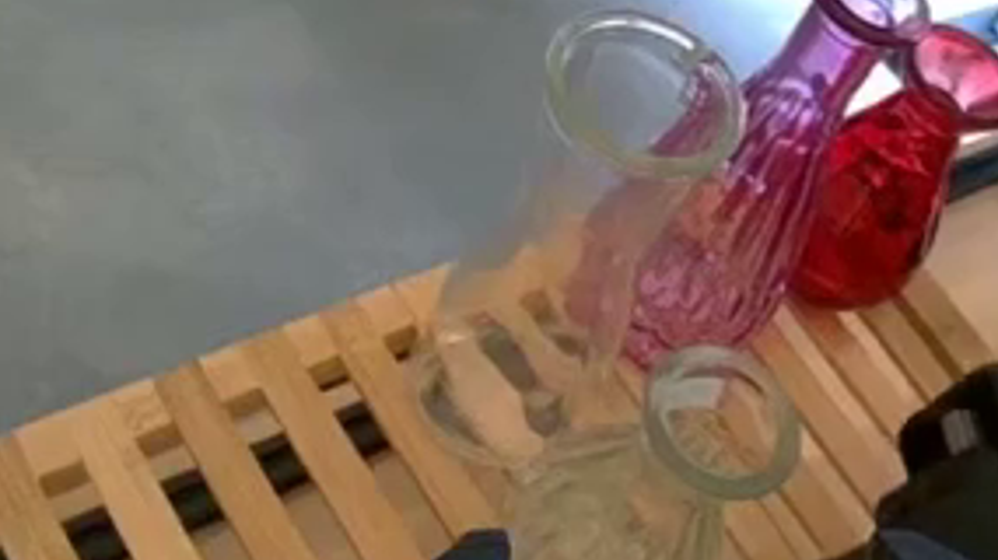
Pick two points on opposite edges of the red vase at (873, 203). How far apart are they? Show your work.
Real span ≈ 11.0 cm
Opposite edges: (809, 302), (980, 42)
Span in pixels = √((980 − 809)² + (302 − 42)²) = 311 px
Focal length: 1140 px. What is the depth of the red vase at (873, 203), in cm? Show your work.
Distance from the camera = focal length × real span / span in pixels = 1140 × 11.0 / 311 = 40.3 cm
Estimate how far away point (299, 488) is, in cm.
34.5
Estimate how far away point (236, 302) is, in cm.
149.8
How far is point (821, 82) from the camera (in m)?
0.30
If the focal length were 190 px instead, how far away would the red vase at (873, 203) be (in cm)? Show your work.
Distance from the camera = focal length × real span / span in pixels = 190 × 11.0 / 311 = 6.7 cm
